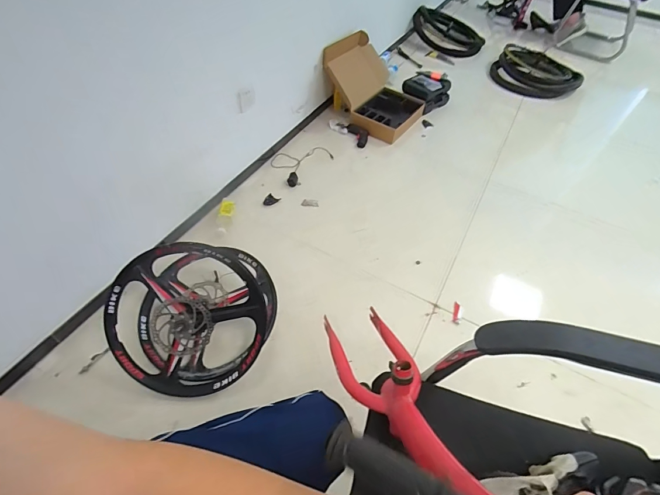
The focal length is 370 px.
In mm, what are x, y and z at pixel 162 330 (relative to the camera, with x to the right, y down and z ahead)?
(-422, 209, 916)

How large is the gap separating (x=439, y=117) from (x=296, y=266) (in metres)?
1.35

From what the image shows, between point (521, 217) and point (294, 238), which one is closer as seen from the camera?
point (294, 238)

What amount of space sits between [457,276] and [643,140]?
126.7 centimetres

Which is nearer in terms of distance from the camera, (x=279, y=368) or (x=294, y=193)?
(x=279, y=368)

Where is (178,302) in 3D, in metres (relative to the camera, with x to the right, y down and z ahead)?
(-0.385, 0.140, 0.928)

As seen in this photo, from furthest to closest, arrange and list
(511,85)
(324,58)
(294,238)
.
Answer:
(511,85), (324,58), (294,238)

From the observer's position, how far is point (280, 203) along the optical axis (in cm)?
152.6

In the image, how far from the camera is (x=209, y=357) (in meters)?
1.20

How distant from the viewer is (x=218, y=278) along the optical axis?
4.019 feet

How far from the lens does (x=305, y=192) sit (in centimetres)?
157.7

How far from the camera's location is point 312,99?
1892 millimetres

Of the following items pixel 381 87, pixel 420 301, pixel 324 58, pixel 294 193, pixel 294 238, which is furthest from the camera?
pixel 381 87

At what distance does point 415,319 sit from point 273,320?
47.0cm

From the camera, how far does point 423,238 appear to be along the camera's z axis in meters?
1.44

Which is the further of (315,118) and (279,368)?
(315,118)

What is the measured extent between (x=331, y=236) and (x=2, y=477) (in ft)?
4.12

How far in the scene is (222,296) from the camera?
1.09m

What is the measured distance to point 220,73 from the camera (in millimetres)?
1172

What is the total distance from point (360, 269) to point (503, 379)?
1.859 feet

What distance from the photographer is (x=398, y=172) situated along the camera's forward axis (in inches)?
67.61

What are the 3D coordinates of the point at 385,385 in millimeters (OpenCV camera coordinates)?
(86, 215, 572)

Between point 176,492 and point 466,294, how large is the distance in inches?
79.78
